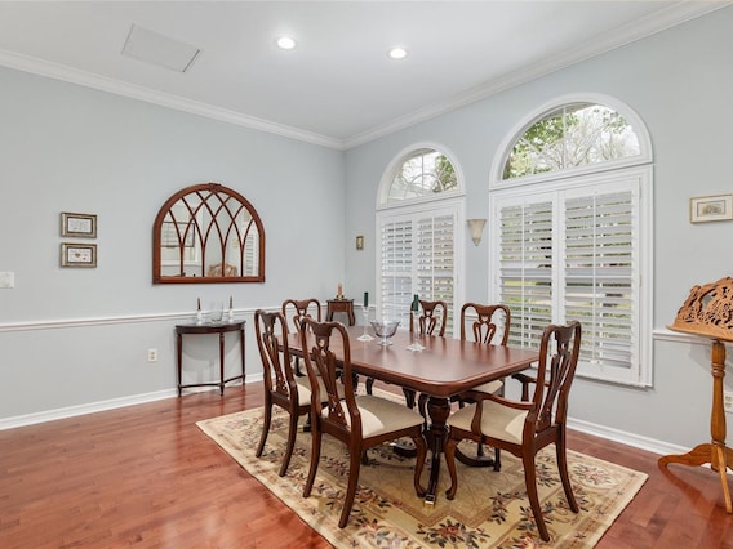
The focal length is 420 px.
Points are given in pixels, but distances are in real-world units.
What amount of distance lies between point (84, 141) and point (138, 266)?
3.87 ft

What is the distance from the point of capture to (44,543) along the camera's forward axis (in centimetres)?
194

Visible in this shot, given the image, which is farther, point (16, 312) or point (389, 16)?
point (16, 312)

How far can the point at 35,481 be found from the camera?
97.9 inches

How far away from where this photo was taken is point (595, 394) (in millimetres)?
3247

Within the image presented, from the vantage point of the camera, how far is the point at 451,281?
428cm

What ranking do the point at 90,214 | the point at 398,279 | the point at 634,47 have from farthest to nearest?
the point at 398,279 > the point at 90,214 > the point at 634,47

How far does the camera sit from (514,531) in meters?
2.04

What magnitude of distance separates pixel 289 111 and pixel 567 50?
8.74 feet

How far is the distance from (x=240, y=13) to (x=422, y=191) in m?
2.58

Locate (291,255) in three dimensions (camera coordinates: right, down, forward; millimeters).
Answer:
(-922, -227, 5076)

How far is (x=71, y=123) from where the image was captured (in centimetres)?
357

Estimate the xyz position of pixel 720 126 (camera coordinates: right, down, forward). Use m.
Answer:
(2.24, -0.94, 2.68)

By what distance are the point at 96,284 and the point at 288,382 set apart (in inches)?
92.5

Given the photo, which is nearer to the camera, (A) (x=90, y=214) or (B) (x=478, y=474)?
(B) (x=478, y=474)

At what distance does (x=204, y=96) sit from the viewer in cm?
406

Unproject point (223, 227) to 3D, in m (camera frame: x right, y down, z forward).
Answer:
(-1.54, -0.51, 4.48)

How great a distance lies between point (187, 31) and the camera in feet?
9.79

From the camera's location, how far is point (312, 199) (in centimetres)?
529

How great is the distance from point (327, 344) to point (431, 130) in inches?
124

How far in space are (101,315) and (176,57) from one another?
7.63ft

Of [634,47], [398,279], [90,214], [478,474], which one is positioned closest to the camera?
[478,474]

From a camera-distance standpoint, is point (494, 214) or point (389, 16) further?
point (494, 214)
